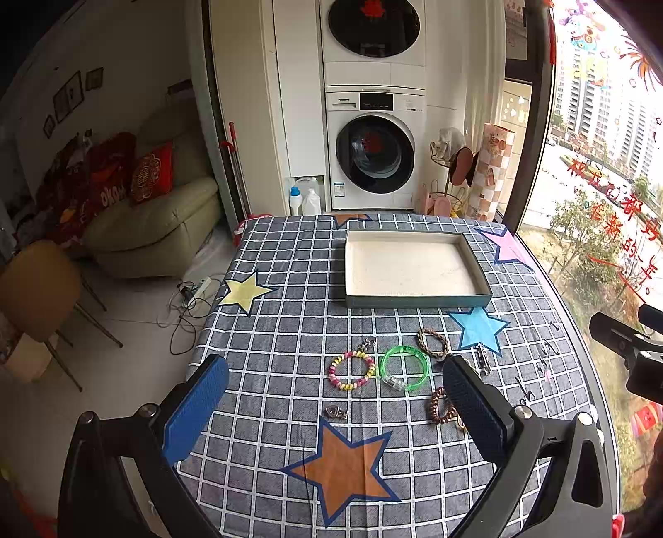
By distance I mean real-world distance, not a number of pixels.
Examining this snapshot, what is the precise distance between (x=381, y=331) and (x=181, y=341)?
104.5 centimetres

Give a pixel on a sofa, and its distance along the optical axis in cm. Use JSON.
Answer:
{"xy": [153, 224], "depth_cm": 97.8}

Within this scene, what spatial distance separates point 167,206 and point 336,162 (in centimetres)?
102.0

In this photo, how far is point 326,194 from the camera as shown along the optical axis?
166.7 centimetres

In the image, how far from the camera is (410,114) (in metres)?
1.217

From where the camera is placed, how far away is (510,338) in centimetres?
39.0

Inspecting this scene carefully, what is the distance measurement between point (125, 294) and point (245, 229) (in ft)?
4.216

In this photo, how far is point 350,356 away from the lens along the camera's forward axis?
1.296 ft

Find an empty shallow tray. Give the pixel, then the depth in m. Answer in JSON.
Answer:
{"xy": [414, 300], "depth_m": 0.440}

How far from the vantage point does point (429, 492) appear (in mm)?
235

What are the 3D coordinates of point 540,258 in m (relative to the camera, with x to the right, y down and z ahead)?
(1.134, -0.136, 1.069)

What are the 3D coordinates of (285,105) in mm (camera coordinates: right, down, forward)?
(-285, -1047, 1223)

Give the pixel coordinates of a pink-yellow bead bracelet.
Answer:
(351,369)

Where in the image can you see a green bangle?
[404, 367]

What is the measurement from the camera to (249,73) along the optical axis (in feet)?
2.784

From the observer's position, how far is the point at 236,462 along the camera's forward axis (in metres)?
0.274

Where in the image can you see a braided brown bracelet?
[433,342]

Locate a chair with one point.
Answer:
(37,286)

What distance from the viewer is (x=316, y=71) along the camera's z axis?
106.7 centimetres

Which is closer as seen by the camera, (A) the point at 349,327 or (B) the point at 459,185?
(A) the point at 349,327

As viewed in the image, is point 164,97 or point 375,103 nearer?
point 375,103

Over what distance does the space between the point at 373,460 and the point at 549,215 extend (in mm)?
1606
